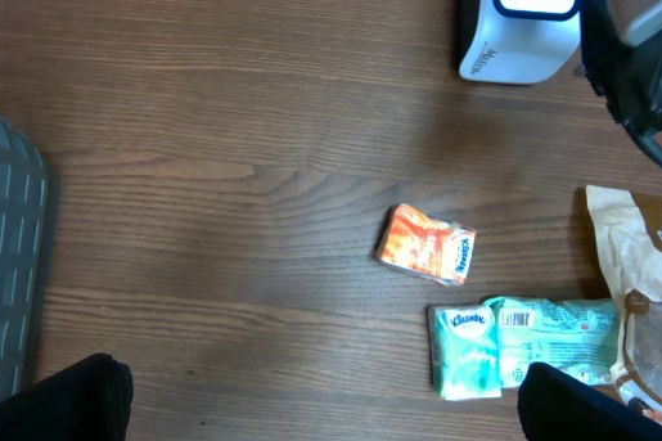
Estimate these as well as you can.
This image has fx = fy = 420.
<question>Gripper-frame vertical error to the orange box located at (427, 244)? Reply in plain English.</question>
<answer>You'd move 0.09 meters down.</answer>
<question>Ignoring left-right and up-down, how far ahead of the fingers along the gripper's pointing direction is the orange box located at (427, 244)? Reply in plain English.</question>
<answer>Approximately 0.24 meters.</answer>
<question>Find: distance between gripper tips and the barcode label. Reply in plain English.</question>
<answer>Roughly 0.31 meters.</answer>
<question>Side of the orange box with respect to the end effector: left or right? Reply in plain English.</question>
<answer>Right, judging by the image.</answer>
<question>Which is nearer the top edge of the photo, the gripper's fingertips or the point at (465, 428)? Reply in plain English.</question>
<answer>The gripper's fingertips are nearer the top of the photo than the point at (465, 428).</answer>
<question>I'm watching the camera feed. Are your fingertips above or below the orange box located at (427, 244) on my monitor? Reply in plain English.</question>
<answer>In the 2D image, the fingertips are below the orange box located at (427, 244).</answer>
